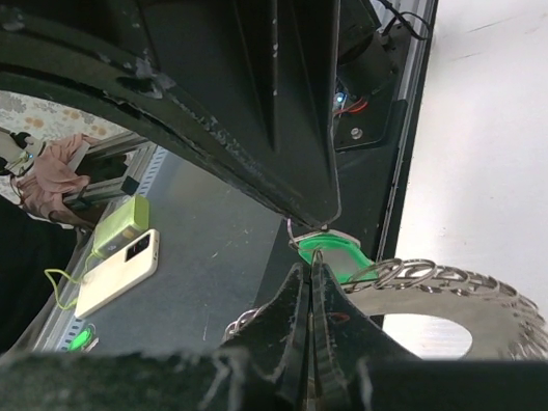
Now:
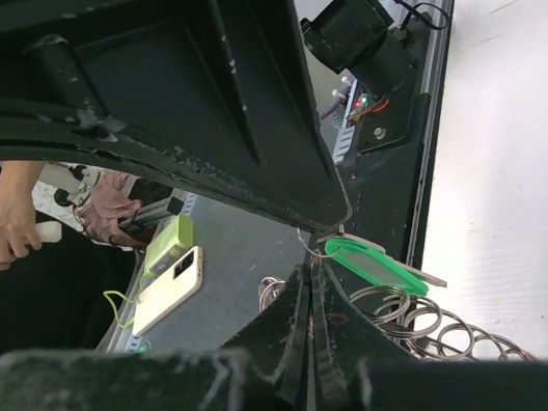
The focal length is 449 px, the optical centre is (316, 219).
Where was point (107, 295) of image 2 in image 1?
[48, 273]
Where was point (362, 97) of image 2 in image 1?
[338, 95]
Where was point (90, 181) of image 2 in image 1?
[34, 150]
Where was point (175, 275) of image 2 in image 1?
[128, 258]
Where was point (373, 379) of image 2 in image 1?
on the gripper
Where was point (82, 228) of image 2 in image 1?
[19, 201]
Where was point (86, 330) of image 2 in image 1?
[16, 309]
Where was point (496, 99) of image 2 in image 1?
[472, 113]
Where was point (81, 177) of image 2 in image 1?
[24, 146]
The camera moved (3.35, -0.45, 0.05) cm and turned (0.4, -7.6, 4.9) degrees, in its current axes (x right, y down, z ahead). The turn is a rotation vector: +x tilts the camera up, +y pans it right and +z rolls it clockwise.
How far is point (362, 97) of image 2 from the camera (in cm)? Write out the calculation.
Match in image 1: (338, 95)
Lens distortion: small
Corrected for the turn = (338, 95) rotated by (-0.4, 7.6, -4.9) degrees = (388, 93)
Disparity in x = 388 − 362 = 26 px
Pixels from centre = 388 − 316 = 72 px
Depth = (focal length × move right − pixels from centre × move ahead) ÷ disparity = (449 × 3.35 − 72 × 0.05) ÷ 26 = (1504.15 − 3.6) ÷ 26 = 1500.55 ÷ 26 = 57.7 cm
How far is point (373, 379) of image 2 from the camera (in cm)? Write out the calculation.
Match in image 1: it moves with the camera, so can't triangulate
Estimated depth ≈ 3.2 cm
